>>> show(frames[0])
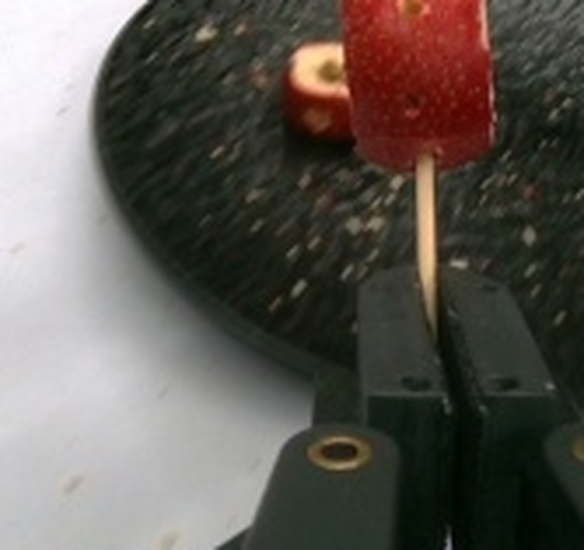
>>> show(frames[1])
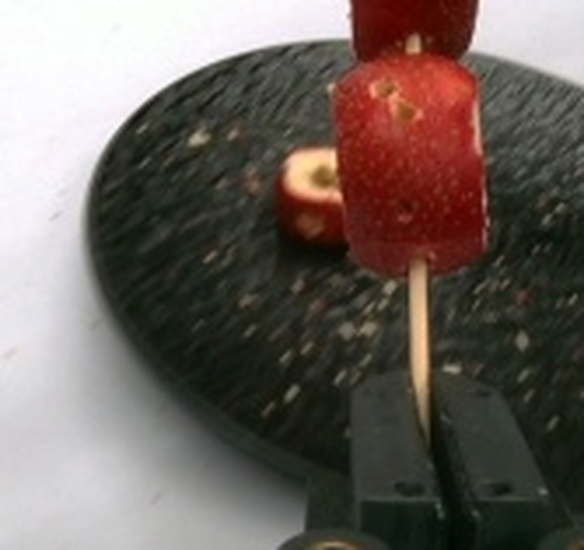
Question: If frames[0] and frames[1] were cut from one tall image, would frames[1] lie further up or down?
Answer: Up.

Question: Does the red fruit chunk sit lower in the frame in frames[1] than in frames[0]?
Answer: Yes.

